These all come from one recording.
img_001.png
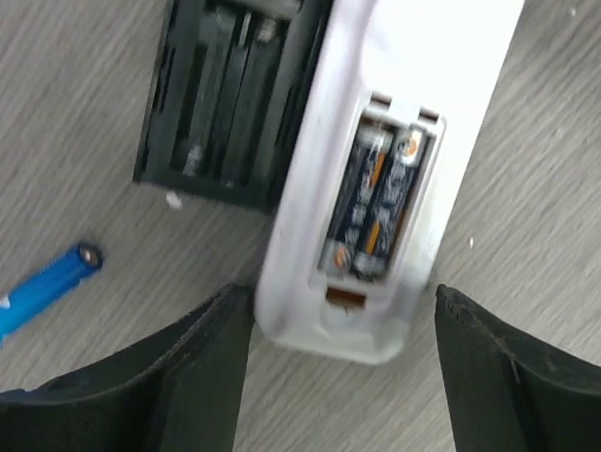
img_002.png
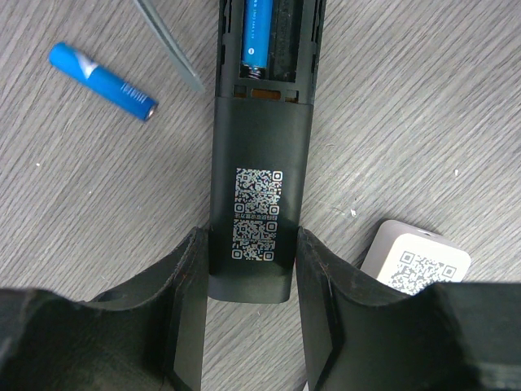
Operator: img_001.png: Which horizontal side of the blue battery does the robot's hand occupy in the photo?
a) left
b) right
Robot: b
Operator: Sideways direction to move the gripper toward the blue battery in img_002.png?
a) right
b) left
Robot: b
